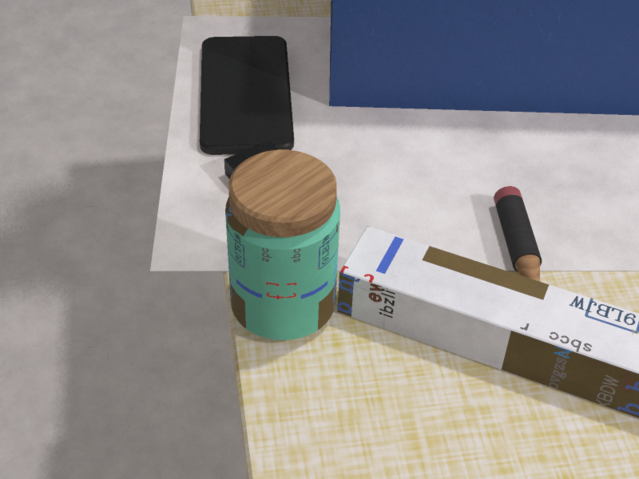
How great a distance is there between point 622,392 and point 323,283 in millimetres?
179

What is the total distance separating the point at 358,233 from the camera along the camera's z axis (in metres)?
0.67

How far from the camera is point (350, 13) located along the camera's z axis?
0.71 metres

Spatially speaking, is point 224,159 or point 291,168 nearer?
point 291,168

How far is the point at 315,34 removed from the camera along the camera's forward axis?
835 mm

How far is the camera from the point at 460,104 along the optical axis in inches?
30.05

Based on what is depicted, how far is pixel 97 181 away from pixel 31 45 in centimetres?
42.1

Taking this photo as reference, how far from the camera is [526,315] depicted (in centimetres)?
57.1

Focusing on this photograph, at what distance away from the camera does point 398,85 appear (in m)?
0.75

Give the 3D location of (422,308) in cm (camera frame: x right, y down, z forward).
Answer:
(6.0, 4.0, 58.4)

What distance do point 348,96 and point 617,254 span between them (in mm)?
234

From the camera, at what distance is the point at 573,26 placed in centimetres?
71.3

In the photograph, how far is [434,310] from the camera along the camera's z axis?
0.58m

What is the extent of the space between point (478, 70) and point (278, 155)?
239 millimetres

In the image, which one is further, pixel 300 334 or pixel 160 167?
pixel 160 167

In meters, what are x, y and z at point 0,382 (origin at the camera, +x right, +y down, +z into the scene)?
(-0.425, 0.191, 1.329)

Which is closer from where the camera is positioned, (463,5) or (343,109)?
(463,5)

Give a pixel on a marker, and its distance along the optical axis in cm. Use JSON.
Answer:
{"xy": [517, 232], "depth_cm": 64.7}
